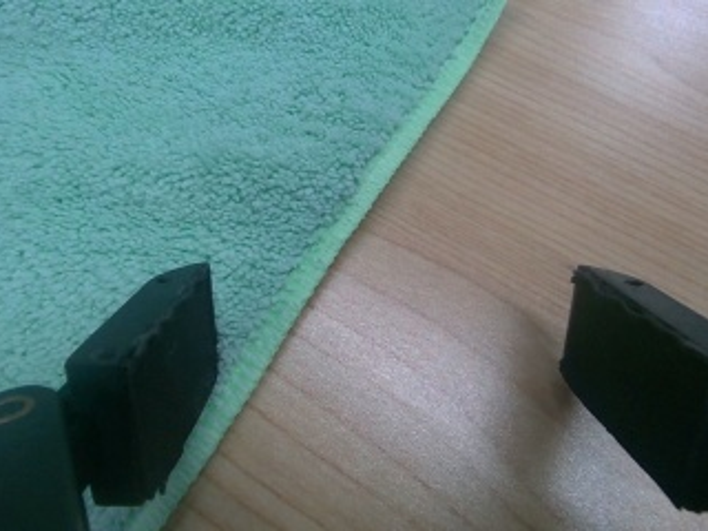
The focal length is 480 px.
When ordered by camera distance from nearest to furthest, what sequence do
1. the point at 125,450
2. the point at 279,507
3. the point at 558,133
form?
the point at 125,450, the point at 279,507, the point at 558,133

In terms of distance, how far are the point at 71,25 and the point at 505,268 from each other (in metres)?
0.134

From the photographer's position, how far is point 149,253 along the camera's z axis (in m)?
0.098

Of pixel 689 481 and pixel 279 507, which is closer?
pixel 689 481

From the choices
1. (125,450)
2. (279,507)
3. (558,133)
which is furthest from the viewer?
(558,133)

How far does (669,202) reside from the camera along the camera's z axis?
12.5 centimetres

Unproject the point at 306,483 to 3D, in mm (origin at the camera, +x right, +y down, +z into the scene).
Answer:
(-9, 43, 94)

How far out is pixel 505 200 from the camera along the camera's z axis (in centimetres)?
12.3

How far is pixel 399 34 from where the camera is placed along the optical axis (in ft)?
0.450

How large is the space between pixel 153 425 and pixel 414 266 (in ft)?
0.224

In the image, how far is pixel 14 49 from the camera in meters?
0.125

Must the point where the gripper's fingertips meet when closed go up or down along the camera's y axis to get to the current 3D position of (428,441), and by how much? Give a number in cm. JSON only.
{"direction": "down", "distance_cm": 2.9}

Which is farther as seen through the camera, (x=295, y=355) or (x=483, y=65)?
(x=483, y=65)

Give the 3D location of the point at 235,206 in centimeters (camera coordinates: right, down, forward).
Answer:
(-2.6, -1.3, 10.4)

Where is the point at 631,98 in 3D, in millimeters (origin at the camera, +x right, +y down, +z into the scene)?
(81, -49, 140)

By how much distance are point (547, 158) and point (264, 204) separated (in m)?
0.077

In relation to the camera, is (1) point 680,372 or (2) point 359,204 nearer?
(1) point 680,372

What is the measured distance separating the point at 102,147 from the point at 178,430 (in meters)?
0.072

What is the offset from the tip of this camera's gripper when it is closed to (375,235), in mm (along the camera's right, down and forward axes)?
(-3, -14, 3)

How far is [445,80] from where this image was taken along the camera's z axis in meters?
0.131

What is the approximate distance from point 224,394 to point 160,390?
0.085ft

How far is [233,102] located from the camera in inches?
4.73

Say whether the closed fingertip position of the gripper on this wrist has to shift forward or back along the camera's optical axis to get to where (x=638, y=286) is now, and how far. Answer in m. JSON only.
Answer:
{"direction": "back", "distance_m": 0.032}

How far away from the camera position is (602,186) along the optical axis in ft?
0.414

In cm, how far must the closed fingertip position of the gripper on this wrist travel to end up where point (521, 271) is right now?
3.3

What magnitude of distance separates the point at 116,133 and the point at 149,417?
0.250 ft

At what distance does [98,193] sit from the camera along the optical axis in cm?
10.4
